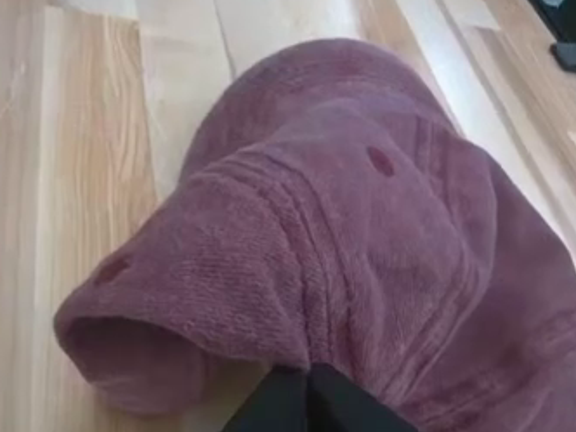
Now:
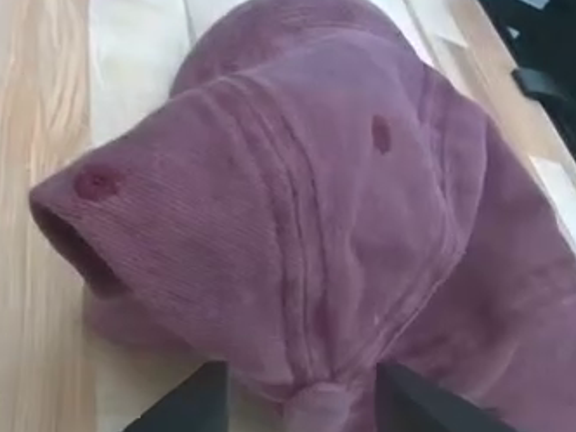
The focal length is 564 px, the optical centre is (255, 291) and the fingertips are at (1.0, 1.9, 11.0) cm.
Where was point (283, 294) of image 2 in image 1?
[307, 310]
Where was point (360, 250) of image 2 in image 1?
[379, 268]
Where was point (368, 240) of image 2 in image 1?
[387, 256]
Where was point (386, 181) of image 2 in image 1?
[402, 202]
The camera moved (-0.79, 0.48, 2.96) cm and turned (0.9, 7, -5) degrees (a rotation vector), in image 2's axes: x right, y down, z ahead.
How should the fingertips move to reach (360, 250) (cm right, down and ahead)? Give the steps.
In image 1: (379, 268)
Lens distortion: small
Corrected for the turn = (379, 268) rotated by (-0.9, -7, 5) degrees = (309, 285)
Parallax in x = 309 - 360 = -51 px
Pixels from centre = 309 - 255 = 54 px
Depth = (focal length * move right - pixels from centre * move ahead) / parallax = (564 * (-0.79) - 54 * 2.96) / (-51) = (-445.56 - 159.84) / (-51) = -605.4 / (-51) = 11.9 cm
Right of the camera = (x - centre x) * depth / focal length = (360 - 255) * 11.9 / 564 = 2.2 cm
Down from the camera = (y - centre y) * depth / focal length = (250 - 291) * 11.9 / 564 = -0.9 cm
Offset = (right, down, depth) - fingertips = (2.2, -0.9, 11.9) - (1.0, 1.9, 11.0) = (1.2, -2.8, 0.9) cm
Between the fingers? no
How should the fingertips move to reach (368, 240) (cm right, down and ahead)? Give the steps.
In image 1: (387, 256)
Lens distortion: small
Corrected for the turn = (387, 256) rotated by (-0.9, -7, 5) degrees = (318, 274)
Parallax in x = 318 - 368 = -50 px
Pixels from centre = 318 - 255 = 63 px
Depth = (focal length * move right - pixels from centre * move ahead) / parallax = (564 * (-0.79) - 63 * 2.96) / (-50) = (-445.56 - 186.48) / (-50) = -632.04 / (-50) = 12.6 cm
Right of the camera = (x - centre x) * depth / focal length = (368 - 255) * 12.6 / 564 = 2.5 cm
Down from the camera = (y - centre y) * depth / focal length = (240 - 291) * 12.6 / 564 = -1.1 cm
Offset = (right, down, depth) - fingertips = (2.5, -1.1, 12.6) - (1.0, 1.9, 11.0) = (1.5, -3.0, 1.6) cm
Between the fingers? no
